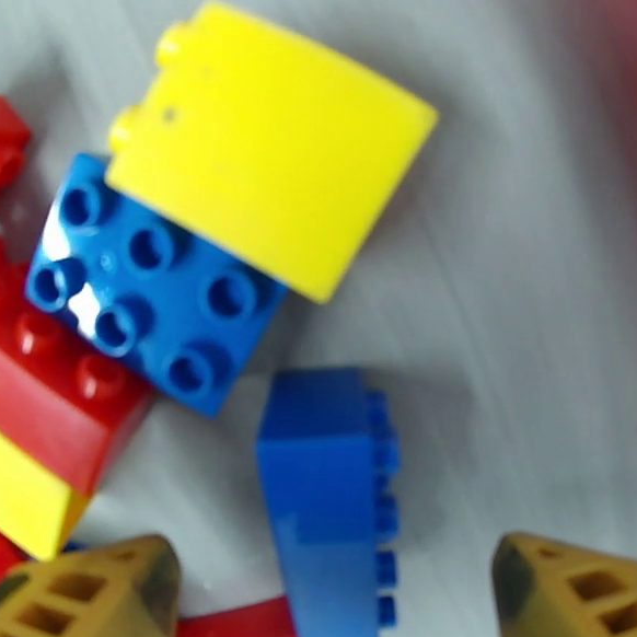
Is the blue lego brick at pixel (158, 297) on the gripper's right or left side?
=> left
distance camera the blue lego brick at pixel (158, 297)
Give it in inches. No need to be exact. Digits only.
=> 3
In the gripper frame, how far must I translate up or down so I'm aligned with the blue lego brick at pixel (158, 297), in inches? No need to be exact.
=> 2 up
